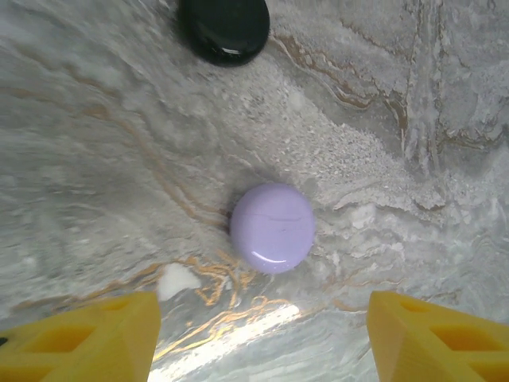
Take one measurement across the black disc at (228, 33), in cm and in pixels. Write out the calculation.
Real size: about 4.4 cm
Edges: (185, 33), (268, 33)
Apparent size = 268 - 185 = 83 px
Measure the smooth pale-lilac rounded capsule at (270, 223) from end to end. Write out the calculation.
Real size: about 4.7 cm
Edges: (243, 196), (304, 257)
Apparent size = sqrt((304 - 243)^2 + (257 - 196)^2) = 86 px
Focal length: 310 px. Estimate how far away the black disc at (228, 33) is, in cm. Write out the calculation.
Distance from the camera = focal length * real size / apparent size = 310 * 4.4 / 83 = 16.4 cm
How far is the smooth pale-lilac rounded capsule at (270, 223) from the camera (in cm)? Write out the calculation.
Distance from the camera = focal length * real size / apparent size = 310 * 4.7 / 86 = 16.9 cm
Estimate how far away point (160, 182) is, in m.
0.16
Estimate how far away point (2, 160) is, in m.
0.13
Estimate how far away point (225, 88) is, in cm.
17.4
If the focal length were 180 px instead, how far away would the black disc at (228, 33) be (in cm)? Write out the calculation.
Distance from the camera = focal length * real size / apparent size = 180 * 4.4 / 83 = 9.5 cm
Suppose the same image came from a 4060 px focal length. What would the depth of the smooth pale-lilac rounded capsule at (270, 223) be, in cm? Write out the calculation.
Distance from the camera = focal length * real size / apparent size = 4060 * 4.7 / 86 = 221.9 cm
